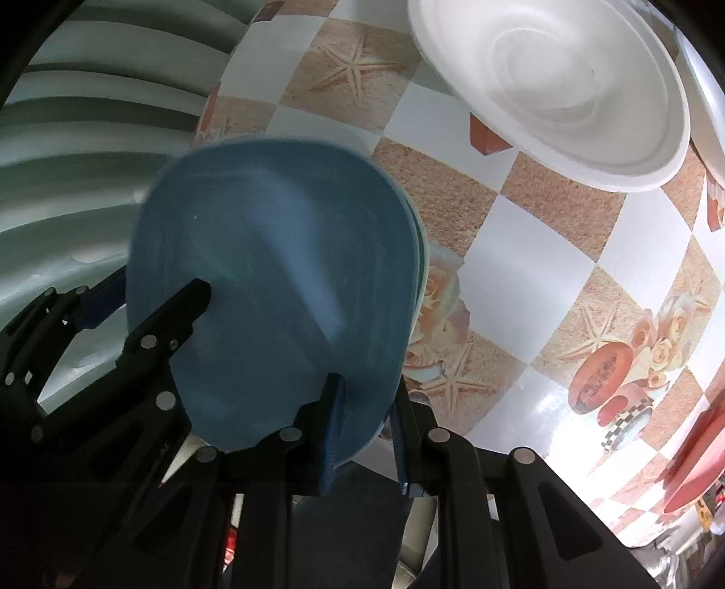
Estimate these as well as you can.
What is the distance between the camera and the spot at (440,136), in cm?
14.6 centimeters

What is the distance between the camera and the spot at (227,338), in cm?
13.1 centimeters

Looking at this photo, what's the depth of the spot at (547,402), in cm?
17.8 centimeters

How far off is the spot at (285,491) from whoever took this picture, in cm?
5.5 centimeters

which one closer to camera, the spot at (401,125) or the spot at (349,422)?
the spot at (349,422)

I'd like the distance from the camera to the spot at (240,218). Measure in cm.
12.0 centimeters

